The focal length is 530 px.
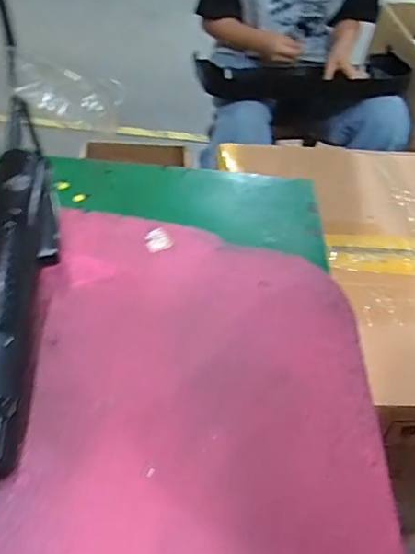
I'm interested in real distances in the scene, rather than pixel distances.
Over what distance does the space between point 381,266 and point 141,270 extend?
502 millimetres

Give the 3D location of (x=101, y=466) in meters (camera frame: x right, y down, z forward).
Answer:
(-0.052, 0.093, 0.258)

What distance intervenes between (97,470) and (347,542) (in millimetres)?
120

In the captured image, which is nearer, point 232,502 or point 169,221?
point 232,502

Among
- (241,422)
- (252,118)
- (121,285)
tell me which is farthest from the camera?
(252,118)

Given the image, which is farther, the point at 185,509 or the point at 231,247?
the point at 231,247

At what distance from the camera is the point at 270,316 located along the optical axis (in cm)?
33.5

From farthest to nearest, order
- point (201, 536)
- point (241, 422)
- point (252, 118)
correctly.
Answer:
point (252, 118) > point (241, 422) > point (201, 536)

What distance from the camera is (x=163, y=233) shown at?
0.374 metres

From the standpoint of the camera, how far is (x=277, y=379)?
0.988 ft

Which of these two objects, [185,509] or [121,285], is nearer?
[185,509]

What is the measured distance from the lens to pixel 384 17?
1.265 meters

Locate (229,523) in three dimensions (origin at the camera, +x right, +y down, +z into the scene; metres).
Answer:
(0.010, 0.113, 0.247)

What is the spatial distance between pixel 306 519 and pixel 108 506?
3.65 inches

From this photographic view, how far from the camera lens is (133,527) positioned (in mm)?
242

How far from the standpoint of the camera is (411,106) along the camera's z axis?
116.7 centimetres

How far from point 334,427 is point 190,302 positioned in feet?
0.369

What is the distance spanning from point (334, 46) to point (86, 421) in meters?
1.175

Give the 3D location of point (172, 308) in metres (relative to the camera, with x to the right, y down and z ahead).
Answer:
(-0.022, 0.020, 0.331)

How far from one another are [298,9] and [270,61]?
0.137m

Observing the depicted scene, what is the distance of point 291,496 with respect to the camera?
0.259m

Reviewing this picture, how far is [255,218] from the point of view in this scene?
1.354 feet

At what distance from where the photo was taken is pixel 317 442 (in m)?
0.280
